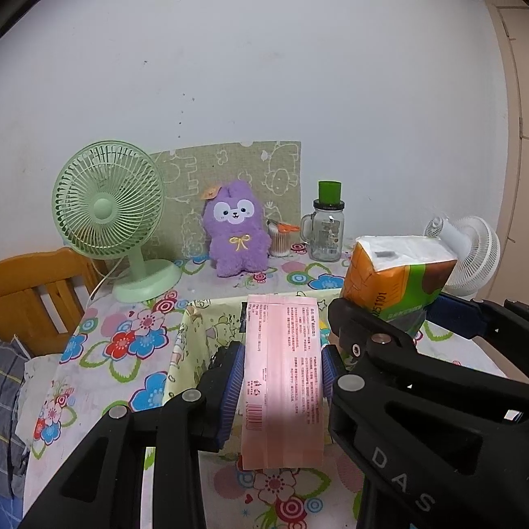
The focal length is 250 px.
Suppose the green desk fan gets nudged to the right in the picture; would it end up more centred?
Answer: yes
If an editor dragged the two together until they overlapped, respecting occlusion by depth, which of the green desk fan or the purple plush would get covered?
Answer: the purple plush
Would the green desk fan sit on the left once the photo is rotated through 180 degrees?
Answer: no
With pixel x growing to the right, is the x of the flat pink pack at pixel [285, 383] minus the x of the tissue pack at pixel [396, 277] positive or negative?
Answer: negative
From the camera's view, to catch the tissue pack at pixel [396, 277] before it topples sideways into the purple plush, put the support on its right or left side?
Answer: left
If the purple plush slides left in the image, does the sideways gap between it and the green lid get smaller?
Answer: no
